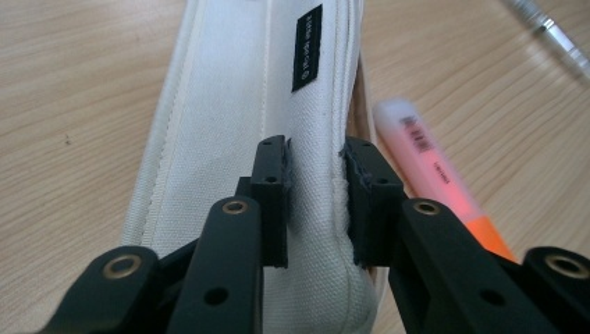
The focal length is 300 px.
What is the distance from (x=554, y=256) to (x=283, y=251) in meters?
0.062

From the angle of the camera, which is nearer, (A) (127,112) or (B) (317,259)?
(B) (317,259)

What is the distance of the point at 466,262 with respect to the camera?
0.057m

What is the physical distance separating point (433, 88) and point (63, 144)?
0.225 metres

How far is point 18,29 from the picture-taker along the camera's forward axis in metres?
0.181

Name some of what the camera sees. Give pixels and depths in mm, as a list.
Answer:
- white fabric pencil case (251, 105): 182 mm
- orange highlighter (434, 188): 158 mm

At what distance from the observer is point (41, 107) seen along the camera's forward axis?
0.161 meters

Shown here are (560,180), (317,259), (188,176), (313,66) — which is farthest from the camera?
(560,180)

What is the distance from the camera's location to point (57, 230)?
0.445 ft

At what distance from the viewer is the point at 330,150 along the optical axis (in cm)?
10.5

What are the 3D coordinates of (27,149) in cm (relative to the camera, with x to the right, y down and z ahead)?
(-13.4, -0.9, 15.0)

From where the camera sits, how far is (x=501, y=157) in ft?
0.619

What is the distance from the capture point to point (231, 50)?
19.4 centimetres

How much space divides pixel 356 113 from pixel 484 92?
108mm

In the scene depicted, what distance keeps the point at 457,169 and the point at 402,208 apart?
0.417 ft

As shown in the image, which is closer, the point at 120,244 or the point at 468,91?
the point at 120,244

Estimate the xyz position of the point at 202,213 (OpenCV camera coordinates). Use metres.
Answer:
(-0.047, 0.023, 0.152)

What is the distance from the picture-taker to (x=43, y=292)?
0.125 meters
